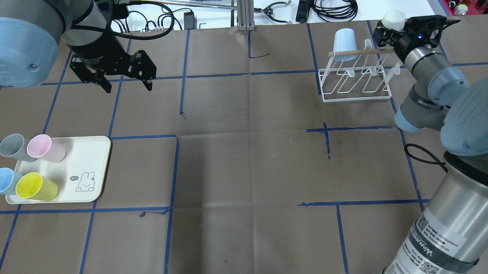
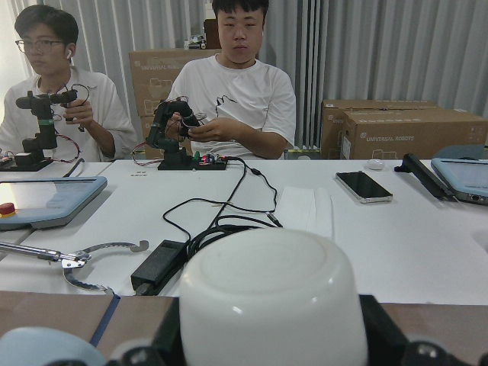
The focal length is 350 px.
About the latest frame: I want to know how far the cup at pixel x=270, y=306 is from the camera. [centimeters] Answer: 10.7 centimetres.
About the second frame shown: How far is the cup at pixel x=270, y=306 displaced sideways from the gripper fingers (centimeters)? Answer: 0.4 centimetres to the left.
